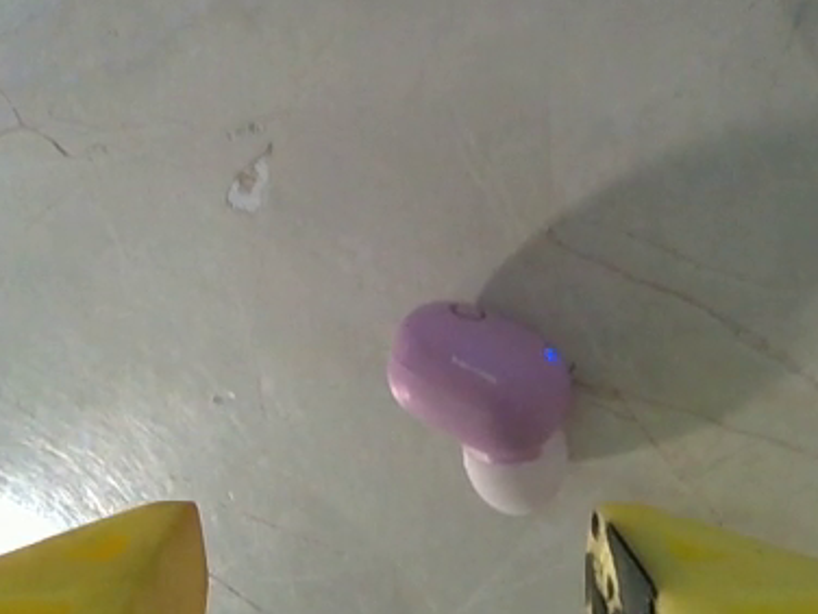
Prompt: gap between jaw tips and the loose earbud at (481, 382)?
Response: 2.1 centimeters

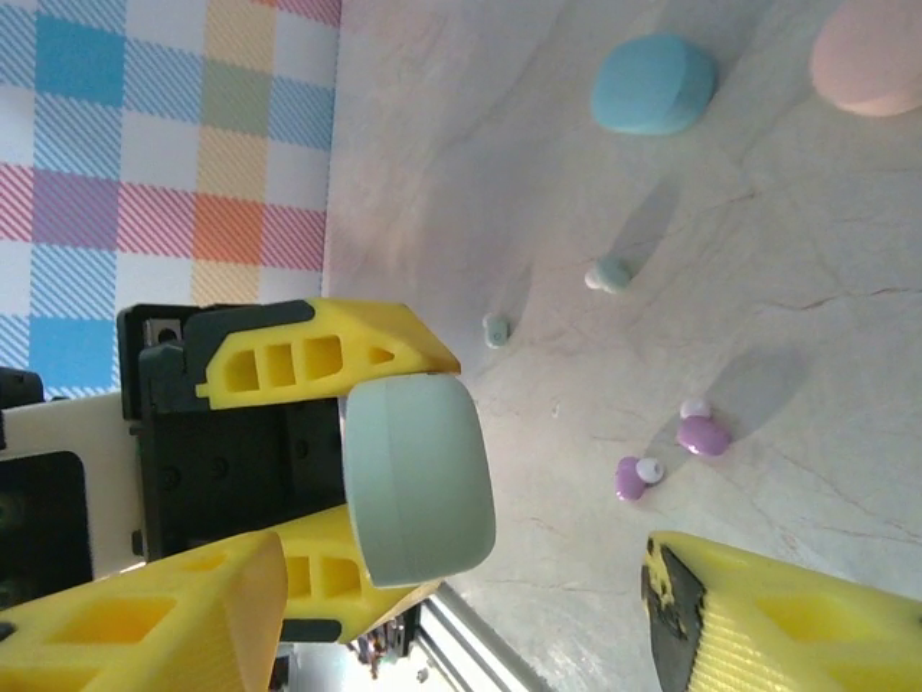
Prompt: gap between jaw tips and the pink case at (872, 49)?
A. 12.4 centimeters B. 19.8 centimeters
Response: B.

